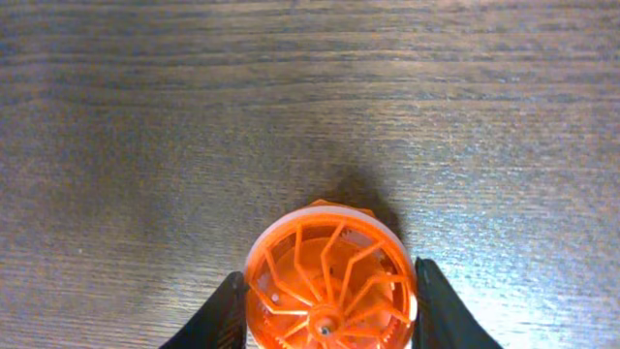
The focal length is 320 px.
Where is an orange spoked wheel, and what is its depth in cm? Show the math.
Location: (330, 276)
Endpoints: (245, 275), (414, 273)
Apparent size = √((414 − 245)² + (275 − 273)²) = 169 px
Real size ≈ 4.6 cm
Depth = focal length × real size ÷ apparent size = 320 × 4.6 ÷ 169 = 8.7 cm
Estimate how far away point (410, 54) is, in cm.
10.4
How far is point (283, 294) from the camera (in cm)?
8.5
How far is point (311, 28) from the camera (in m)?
0.107
